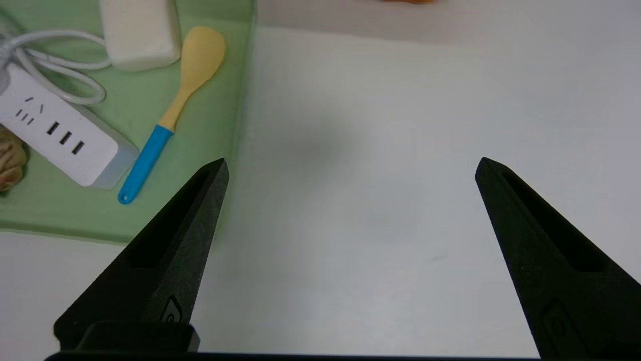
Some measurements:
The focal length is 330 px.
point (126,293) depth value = 6.6 centimeters
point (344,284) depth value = 30.3 centimeters
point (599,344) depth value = 6.2 centimeters
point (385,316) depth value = 30.1 centimeters
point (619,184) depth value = 31.4 centimeters
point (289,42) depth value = 32.1 centimeters
